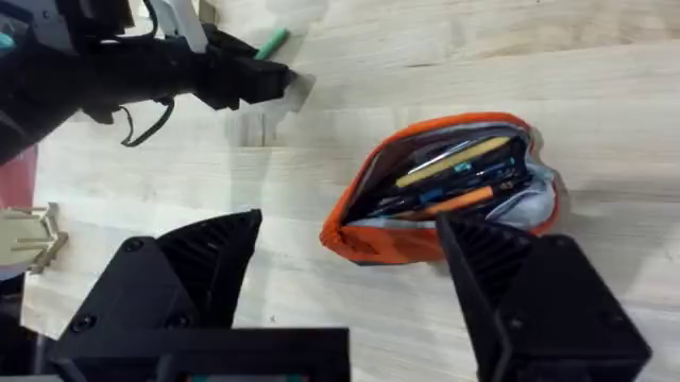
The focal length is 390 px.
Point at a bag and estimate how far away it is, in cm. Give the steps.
Pixel: (454, 165)
Edges: (327, 217), (536, 163)
Size in pixels = √((536 − 327)² + (217 − 163)²) = 216 px
Real size ≈ 19.0 cm
Distance from the camera = focal length × real size / size in pixels = 390 × 19.0 / 216 = 34.3 cm
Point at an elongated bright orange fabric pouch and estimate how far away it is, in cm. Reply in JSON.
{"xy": [372, 245], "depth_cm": 37.2}
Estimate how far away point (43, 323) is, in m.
0.742
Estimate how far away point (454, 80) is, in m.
0.409
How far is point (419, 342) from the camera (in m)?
0.410
